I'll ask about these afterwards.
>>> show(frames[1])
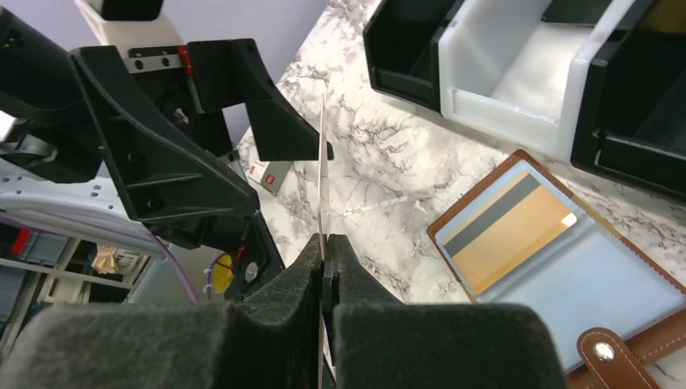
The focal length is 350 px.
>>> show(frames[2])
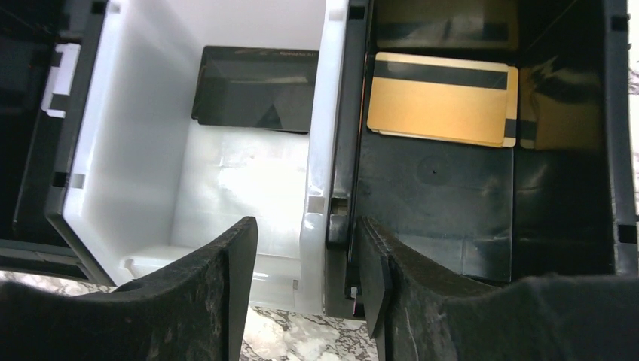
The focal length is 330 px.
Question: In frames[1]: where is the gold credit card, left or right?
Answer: Right.

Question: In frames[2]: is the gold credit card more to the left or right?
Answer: Right.

